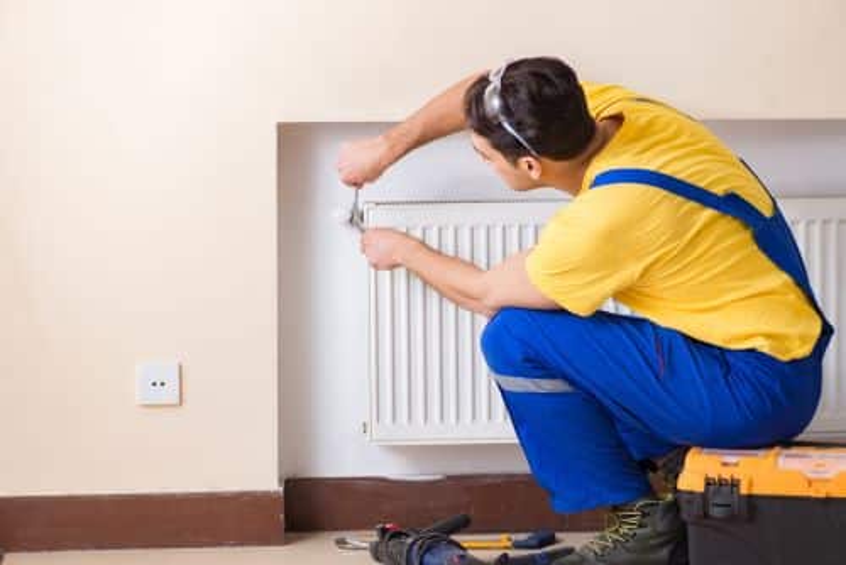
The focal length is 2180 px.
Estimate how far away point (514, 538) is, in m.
4.164
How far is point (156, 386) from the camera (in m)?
4.242
